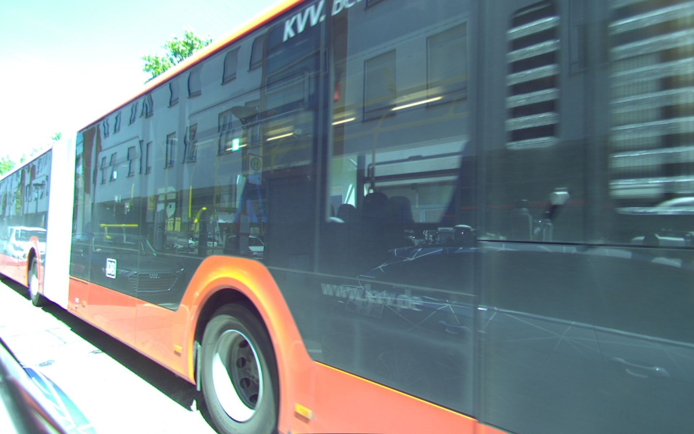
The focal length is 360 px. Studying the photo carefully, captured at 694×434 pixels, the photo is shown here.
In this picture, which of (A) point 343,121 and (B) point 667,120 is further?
(A) point 343,121

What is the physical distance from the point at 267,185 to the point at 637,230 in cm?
178

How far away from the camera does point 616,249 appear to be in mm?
2434

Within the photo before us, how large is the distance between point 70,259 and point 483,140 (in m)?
5.74

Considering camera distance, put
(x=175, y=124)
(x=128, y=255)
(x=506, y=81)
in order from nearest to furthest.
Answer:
(x=506, y=81), (x=175, y=124), (x=128, y=255)

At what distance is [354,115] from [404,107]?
34 cm

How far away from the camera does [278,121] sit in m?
2.12

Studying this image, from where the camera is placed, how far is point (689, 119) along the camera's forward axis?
1.12 meters

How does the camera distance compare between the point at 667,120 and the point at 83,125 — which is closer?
the point at 667,120

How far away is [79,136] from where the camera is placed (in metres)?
5.12

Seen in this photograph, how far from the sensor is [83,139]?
4945mm

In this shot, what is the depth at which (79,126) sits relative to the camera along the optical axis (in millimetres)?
5245

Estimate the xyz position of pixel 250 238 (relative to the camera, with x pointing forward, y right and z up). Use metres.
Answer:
(6.45, -1.62, -0.40)

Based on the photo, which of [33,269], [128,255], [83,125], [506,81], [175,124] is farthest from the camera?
[33,269]

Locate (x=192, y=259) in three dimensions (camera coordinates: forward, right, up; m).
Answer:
(6.62, -2.73, -0.78)

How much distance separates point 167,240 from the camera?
2.98m

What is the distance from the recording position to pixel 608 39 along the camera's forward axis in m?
1.19

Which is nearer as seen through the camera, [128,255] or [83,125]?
[128,255]

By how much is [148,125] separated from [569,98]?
3909mm

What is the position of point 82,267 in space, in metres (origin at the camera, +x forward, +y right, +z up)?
(4.52, -3.25, -0.63)

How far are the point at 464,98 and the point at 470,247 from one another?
268cm

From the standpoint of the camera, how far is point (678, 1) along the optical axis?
1024mm

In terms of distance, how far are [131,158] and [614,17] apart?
4.00 m
